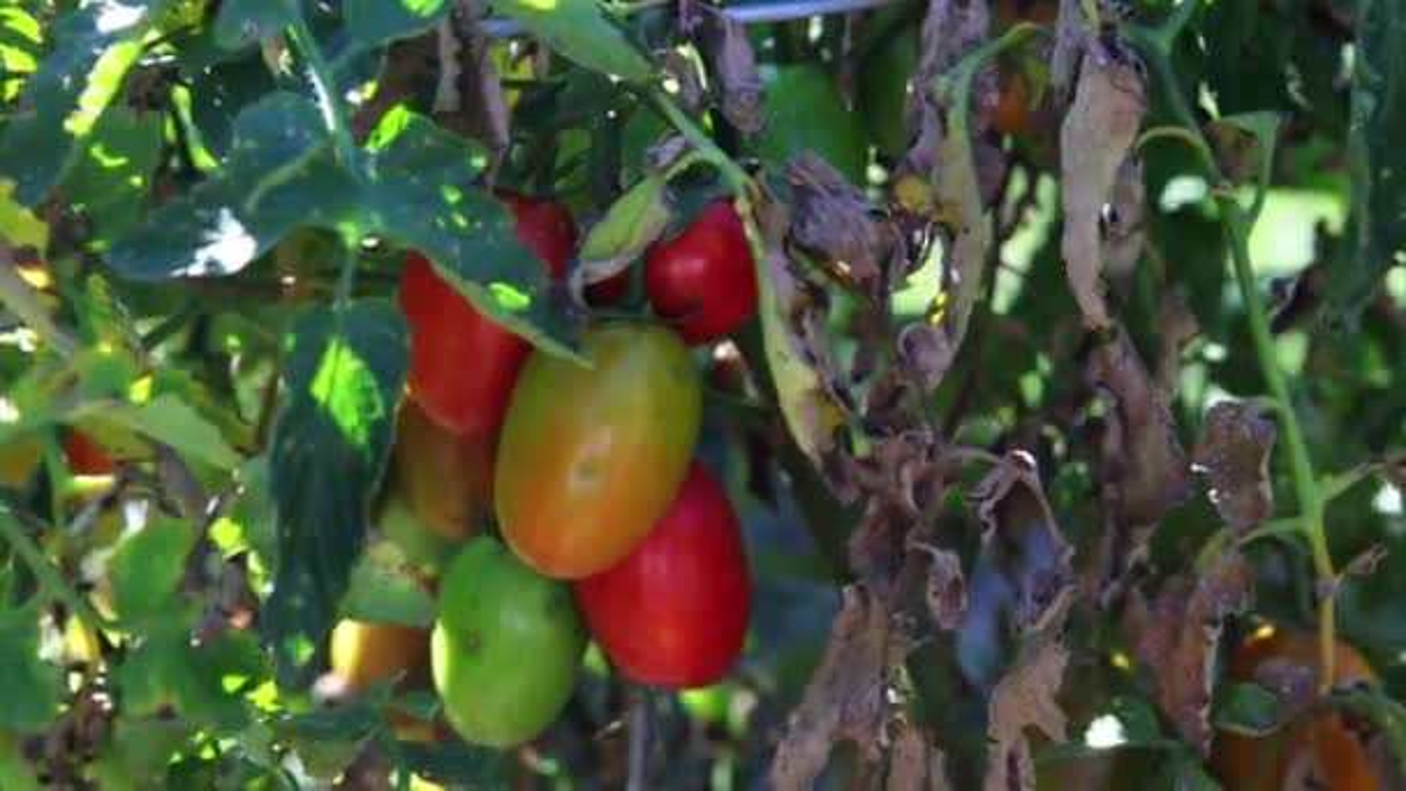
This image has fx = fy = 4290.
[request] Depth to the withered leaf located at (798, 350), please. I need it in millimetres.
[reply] 1130
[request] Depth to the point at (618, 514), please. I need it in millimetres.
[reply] 1179
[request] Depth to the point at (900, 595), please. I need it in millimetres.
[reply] 1193
